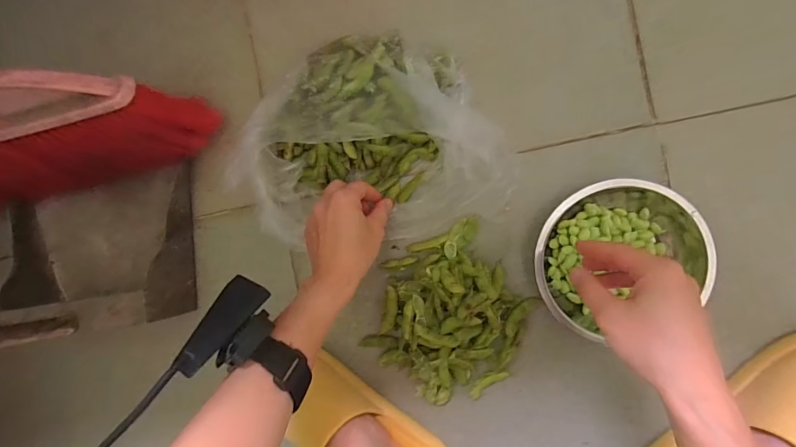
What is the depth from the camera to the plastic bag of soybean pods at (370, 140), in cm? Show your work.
Opposite edges: (229, 170), (514, 170)
Actual span across the line of sight ≈ 29.1 cm
Span in pixels = 514 - 229 = 285 px
Focal length ≈ 410 px
Depth = focal length × actual span / span in pixels = 410 × 29.1 / 285 = 41.9 cm
